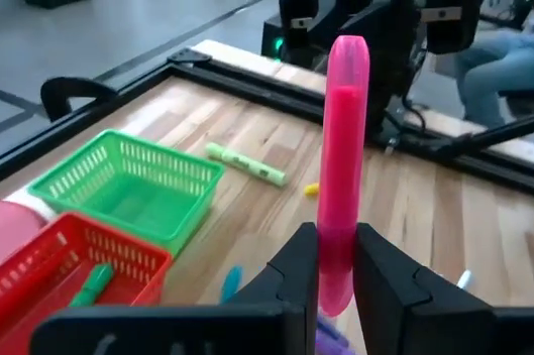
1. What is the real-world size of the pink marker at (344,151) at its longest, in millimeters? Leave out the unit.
86
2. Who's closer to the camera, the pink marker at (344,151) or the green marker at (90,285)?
pink marker
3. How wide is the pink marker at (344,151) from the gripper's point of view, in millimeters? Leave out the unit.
11
